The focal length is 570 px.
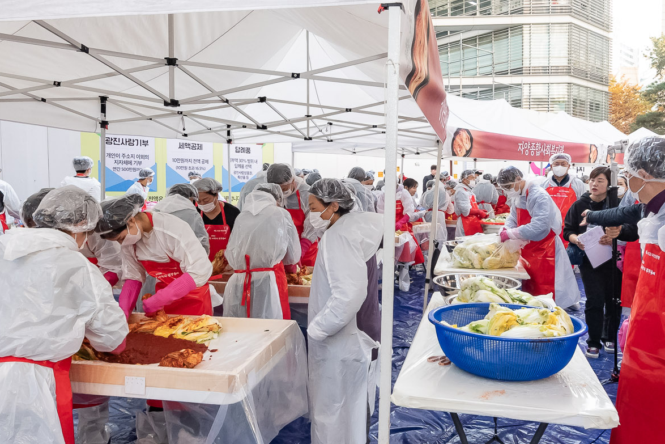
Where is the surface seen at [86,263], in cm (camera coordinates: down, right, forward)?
(17, -103, 243)

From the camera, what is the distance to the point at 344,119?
7.22 m

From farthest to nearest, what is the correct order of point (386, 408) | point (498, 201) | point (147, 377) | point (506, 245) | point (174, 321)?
point (498, 201) → point (506, 245) → point (174, 321) → point (147, 377) → point (386, 408)

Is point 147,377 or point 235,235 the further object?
point 235,235

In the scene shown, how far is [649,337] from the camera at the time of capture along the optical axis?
2.61 meters

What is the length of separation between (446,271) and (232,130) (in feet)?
12.8

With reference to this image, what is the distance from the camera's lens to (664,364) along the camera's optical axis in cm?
254

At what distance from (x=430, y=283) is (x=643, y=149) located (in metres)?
2.41

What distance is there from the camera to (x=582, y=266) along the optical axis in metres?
6.02

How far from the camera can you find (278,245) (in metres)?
4.44

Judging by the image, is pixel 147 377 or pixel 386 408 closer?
pixel 386 408

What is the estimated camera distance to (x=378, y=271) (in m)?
4.15

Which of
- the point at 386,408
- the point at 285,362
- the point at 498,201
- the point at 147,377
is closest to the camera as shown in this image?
the point at 386,408

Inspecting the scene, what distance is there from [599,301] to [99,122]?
5549 mm

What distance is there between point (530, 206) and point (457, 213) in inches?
167

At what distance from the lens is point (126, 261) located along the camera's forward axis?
3863 millimetres

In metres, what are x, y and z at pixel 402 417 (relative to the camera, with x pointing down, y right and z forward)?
(1.54, 0.55, 4.49)

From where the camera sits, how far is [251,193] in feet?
15.5

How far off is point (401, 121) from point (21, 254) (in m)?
4.92

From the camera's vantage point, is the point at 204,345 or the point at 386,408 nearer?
the point at 386,408

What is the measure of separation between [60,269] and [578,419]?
2.09 meters

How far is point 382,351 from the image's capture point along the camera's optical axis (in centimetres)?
208

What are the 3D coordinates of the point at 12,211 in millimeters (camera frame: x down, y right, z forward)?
(-143, -4305, 7802)
